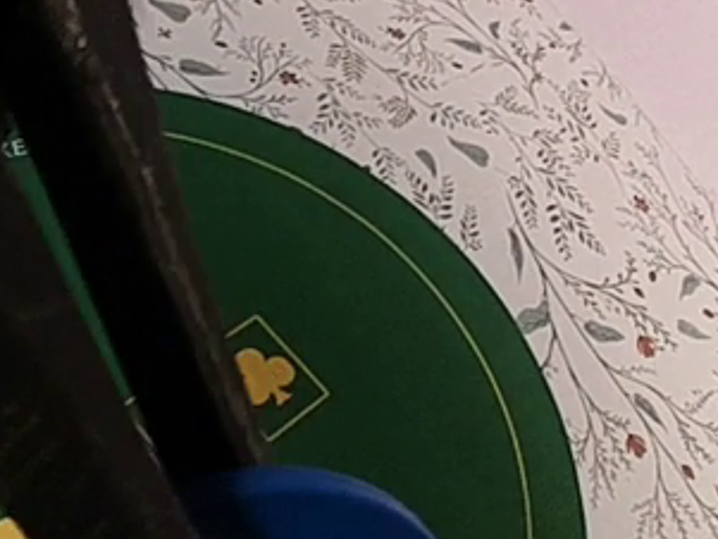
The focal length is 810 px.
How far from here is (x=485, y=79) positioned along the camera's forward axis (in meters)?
0.598

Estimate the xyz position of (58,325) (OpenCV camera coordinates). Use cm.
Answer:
(-2.0, 0.4, 5.1)

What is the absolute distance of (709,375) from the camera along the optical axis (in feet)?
1.676

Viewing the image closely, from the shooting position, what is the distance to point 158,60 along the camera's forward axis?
0.493 meters

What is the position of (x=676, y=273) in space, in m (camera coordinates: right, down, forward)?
(0.227, 0.002, 0.553)

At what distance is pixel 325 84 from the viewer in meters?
0.532

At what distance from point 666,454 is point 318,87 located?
32.1 centimetres

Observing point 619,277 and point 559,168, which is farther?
point 559,168

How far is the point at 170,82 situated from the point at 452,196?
7.50 inches

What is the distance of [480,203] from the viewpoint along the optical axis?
0.519 m

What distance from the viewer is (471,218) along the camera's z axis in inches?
20.05

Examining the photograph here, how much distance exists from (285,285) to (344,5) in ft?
0.868

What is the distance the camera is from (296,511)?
73mm

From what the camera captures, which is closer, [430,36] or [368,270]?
[368,270]

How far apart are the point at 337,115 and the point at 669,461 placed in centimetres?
29.9

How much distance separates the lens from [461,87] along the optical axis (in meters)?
0.581

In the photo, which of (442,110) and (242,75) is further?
(442,110)

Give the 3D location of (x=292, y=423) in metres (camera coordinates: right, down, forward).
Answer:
(-0.031, 0.074, 0.385)

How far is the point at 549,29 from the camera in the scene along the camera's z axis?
2.214 ft

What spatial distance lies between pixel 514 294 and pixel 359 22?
0.239 meters

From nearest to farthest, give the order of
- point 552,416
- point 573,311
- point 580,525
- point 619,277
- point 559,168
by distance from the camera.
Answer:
point 580,525 → point 552,416 → point 573,311 → point 619,277 → point 559,168

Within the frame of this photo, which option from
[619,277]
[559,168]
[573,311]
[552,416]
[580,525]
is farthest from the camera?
[559,168]

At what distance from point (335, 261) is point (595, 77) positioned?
0.336 m
